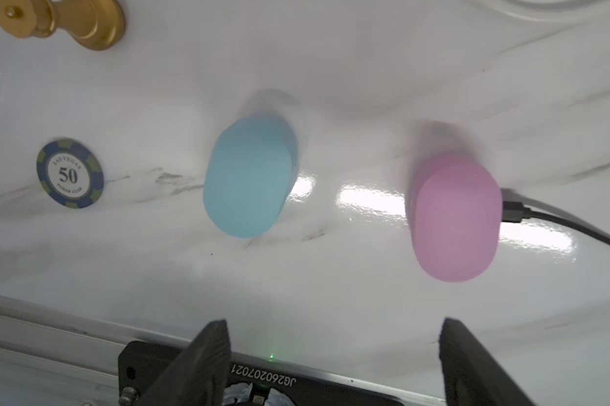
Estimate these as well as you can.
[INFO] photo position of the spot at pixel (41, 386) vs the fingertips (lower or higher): lower
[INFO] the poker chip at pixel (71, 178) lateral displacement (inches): left by 6.2
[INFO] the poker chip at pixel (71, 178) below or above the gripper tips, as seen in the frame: above
